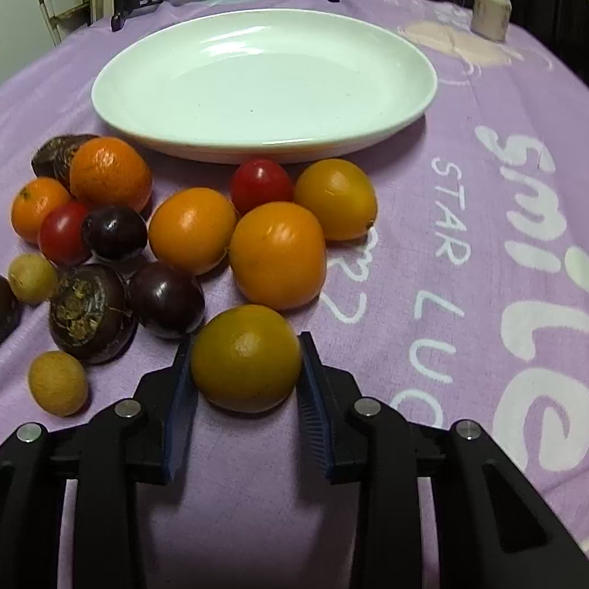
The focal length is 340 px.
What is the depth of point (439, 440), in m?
0.069
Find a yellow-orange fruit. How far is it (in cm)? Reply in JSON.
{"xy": [246, 358], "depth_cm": 9.6}
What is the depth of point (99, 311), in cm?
12.0
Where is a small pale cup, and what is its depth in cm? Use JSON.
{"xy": [491, 12], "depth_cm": 32.7}
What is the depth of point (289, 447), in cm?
10.3
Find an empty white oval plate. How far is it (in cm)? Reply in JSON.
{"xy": [265, 81], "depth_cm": 24.1}
